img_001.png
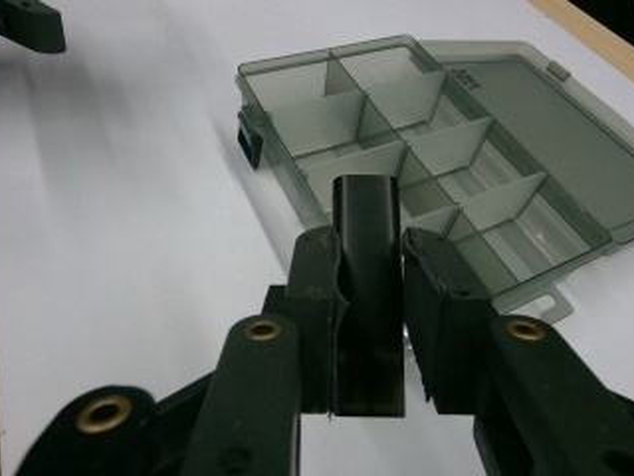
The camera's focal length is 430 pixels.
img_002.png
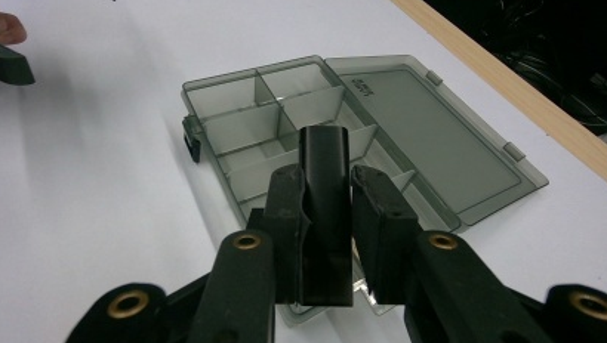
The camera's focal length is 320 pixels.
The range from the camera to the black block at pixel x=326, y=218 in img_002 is 8.8 cm.
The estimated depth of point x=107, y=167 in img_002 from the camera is 24.8 cm.
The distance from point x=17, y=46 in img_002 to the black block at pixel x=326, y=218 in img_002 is 39.0 cm.
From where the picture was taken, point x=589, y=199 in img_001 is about 27.7 cm away.
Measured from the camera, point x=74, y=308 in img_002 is 18.9 cm away.
